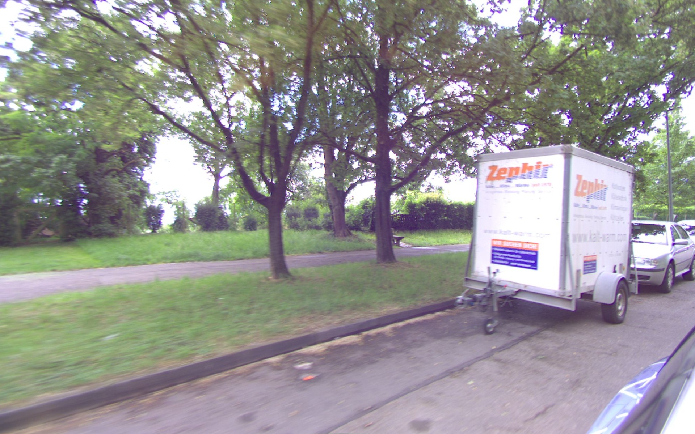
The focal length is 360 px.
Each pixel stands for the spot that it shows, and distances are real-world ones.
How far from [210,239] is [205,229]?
16.2 ft

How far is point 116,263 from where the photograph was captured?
415 inches

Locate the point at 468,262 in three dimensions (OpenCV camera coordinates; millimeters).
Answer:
(2033, 765, 5789)

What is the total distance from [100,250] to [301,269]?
314 inches

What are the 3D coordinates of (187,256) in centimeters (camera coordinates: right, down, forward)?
(-519, 139, 1199)

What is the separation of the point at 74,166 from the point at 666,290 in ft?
68.4

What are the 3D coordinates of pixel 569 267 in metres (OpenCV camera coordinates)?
(2.92, 0.68, 4.64)

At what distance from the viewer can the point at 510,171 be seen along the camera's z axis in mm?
5288

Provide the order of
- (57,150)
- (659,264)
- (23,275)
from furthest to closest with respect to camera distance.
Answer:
(57,150) → (23,275) → (659,264)

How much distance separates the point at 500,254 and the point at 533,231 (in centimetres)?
59

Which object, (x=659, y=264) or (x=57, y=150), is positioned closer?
(x=659, y=264)

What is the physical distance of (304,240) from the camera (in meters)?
16.2

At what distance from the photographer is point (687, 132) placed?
23.6 metres

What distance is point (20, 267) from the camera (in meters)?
9.49

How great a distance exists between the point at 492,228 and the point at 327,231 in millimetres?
14283

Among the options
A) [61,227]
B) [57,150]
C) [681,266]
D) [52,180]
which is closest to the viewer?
[681,266]

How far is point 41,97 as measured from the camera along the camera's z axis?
6.39 meters

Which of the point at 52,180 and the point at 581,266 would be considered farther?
the point at 52,180

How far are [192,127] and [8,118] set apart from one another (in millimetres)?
10333

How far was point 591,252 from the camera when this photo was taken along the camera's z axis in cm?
507

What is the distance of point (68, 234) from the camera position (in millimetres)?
16489

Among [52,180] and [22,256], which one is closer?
[22,256]

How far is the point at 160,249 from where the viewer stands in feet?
41.5
